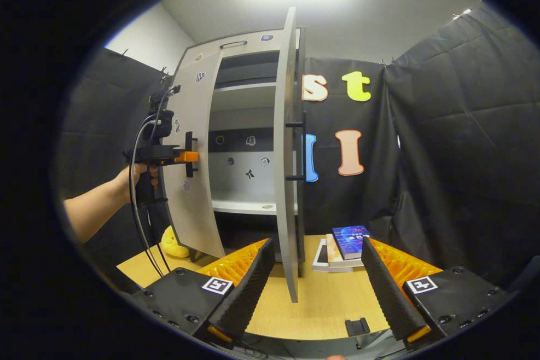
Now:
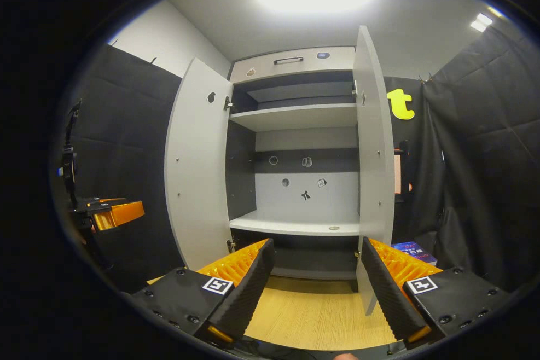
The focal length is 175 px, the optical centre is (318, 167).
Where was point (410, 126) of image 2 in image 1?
[364, 107]
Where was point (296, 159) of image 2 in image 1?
[240, 138]
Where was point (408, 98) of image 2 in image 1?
[367, 80]
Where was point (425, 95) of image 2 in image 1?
[386, 78]
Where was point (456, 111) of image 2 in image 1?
[413, 94]
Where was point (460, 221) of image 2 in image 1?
[415, 207]
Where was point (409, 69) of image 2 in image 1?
[376, 53]
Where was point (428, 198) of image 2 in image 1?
[380, 181]
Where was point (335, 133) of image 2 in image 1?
hidden
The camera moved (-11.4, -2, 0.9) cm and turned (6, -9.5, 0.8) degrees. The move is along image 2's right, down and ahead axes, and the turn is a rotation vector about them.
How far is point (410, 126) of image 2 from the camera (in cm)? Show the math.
Match in image 1: (364, 107)
Lens distortion: too large to triangulate
Estimated depth ≈ 84.9 cm
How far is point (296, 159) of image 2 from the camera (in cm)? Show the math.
Match in image 1: (240, 138)
Lens distortion: too large to triangulate
Estimated depth ≈ 70.0 cm
